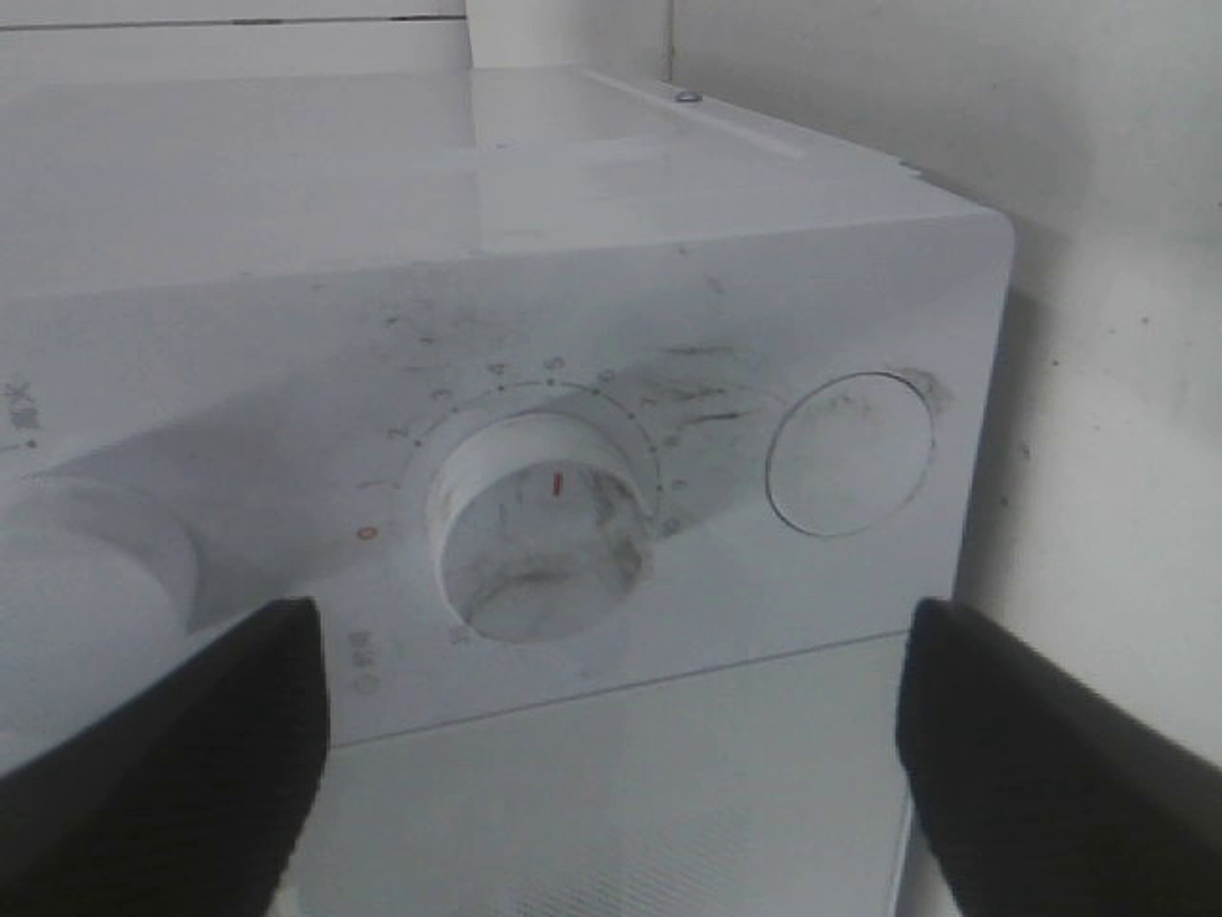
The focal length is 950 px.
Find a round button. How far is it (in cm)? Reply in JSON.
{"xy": [850, 453], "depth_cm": 18.4}
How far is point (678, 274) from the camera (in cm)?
15.9
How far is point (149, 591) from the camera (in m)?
0.141
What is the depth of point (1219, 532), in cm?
16.0
